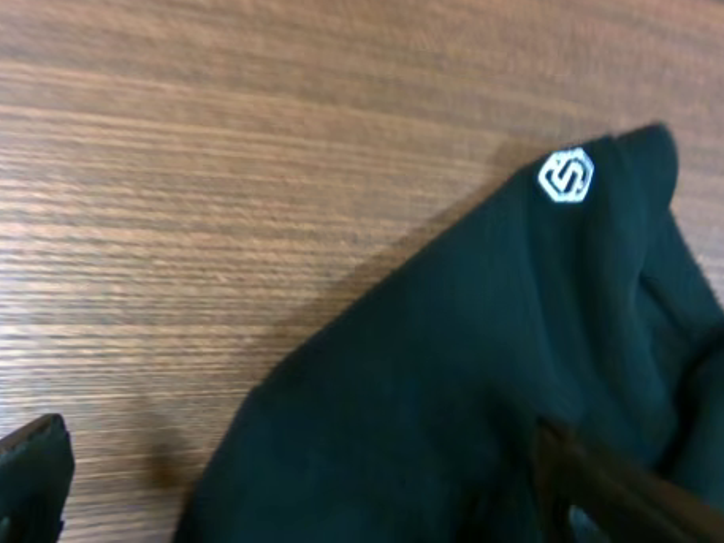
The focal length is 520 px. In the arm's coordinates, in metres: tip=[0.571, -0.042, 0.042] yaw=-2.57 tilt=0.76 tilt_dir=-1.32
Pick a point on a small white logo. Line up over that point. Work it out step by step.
Small white logo: at (566, 171)
Spot straight below the gripper: (249, 425)
Offset right in the picture ≈ 0.111 m
Offset up in the picture ≈ 0.088 m
Picture right, in the arm's axes = (cos(yaw), sin(yaw)) = (cos(-2.57), sin(-2.57)) = (-0.841, -0.541)
Picture up, in the arm's axes = (-sin(yaw), cos(yaw)) = (0.541, -0.841)
Move = offset right × picture right + offset up × picture up = 0.111 × (-0.841, -0.541) + 0.088 × (0.541, -0.841) = (-0.046, -0.134) m
Goal = tip + move = (0.571, -0.042) + (-0.046, -0.134) = (0.525, -0.176) m
Distance to move = √((-0.046)² + (-0.134)²) = 0.142 m
Lined up before the move (within 0.02 m)? 0.142 ≥ 0.02, so no
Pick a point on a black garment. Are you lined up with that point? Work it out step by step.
Black garment: at (548, 318)
Spot straight below the gripper: (249, 425)
Offset right in the picture ≈ 0.103 m
Offset up in the picture ≈ 0.035 m
Picture right, in the arm's axes = (cos(yaw), sin(yaw)) = (cos(-2.57), sin(-2.57)) = (-0.841, -0.541)
Picture up, in the arm's axes = (-sin(yaw), cos(yaw)) = (0.541, -0.841)
Move = offset right × picture right + offset up × picture up = 0.103 × (-0.841, -0.541) + 0.035 × (0.541, -0.841) = (-0.068, -0.085) m
Goal = tip + move = (0.571, -0.042) + (-0.068, -0.085) = (0.503, -0.127) m
Distance to move = √((-0.068)² + (-0.085)²) = 0.109 m
Lined up (within 0.02 m)? 0.109 ≥ 0.02, so no
